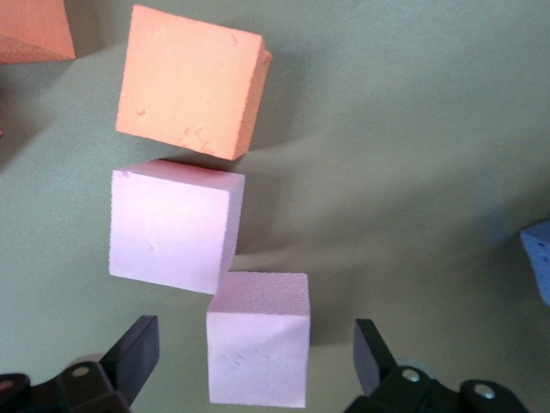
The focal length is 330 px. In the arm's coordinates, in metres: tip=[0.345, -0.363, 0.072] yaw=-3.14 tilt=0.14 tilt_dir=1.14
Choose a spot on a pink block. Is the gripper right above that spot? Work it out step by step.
Pink block: at (259, 320)
Where the gripper would land: (262, 305)
Offset right in the image ≈ -0.002 m
Offset up in the image ≈ -0.004 m
Image right, in the arm's axes = (cos(yaw), sin(yaw)) = (cos(-3.14), sin(-3.14)) = (-1.000, -0.002)
Image up, in the arm's axes = (-sin(yaw), cos(yaw)) = (0.002, -1.000)
Move = offset right × image right + offset up × image up = -0.002 × (-1.000, -0.002) + (-0.004) × (0.002, -1.000) = (0.002, 0.004) m
Target = tip + move = (0.345, -0.363) + (0.002, 0.004) = (0.347, -0.359) m
Length of the move = √(0.002² + 0.004²) = 0.004 m
Lined up (within 0.02 m)? 0.004 < 0.02, so yes
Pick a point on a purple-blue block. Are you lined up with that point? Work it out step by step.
Purple-blue block: at (535, 237)
Where the gripper would land: (262, 305)
Offset right in the image ≈ 0.174 m
Offset up in the image ≈ 0.031 m
Image right, in the arm's axes = (cos(yaw), sin(yaw)) = (cos(-3.14), sin(-3.14)) = (-1.000, -0.002)
Image up, in the arm's axes = (-sin(yaw), cos(yaw)) = (0.002, -1.000)
Move = offset right × image right + offset up × image up = 0.174 × (-1.000, -0.002) + 0.031 × (0.002, -1.000) = (-0.174, -0.031) m
Target = tip + move = (0.345, -0.363) + (-0.174, -0.031) = (0.171, -0.394) m
Length of the move = √((-0.174)² + (-0.031)²) = 0.177 m
Lined up (within 0.02 m)? 0.177 ≥ 0.02, so no
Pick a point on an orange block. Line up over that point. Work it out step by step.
Orange block: at (195, 73)
Where the gripper would land: (262, 305)
Offset right in the image ≈ -0.028 m
Offset up in the image ≈ 0.126 m
Image right, in the arm's axes = (cos(yaw), sin(yaw)) = (cos(-3.14), sin(-3.14)) = (-1.000, -0.002)
Image up, in the arm's axes = (-sin(yaw), cos(yaw)) = (0.002, -1.000)
Move = offset right × image right + offset up × image up = -0.028 × (-1.000, -0.002) + 0.126 × (0.002, -1.000) = (0.028, -0.126) m
Target = tip + move = (0.345, -0.363) + (0.028, -0.126) = (0.373, -0.489) m
Length of the move = √(0.028² + (-0.126)²) = 0.129 m
Lined up before the move (within 0.02 m)? 0.129 ≥ 0.02, so no
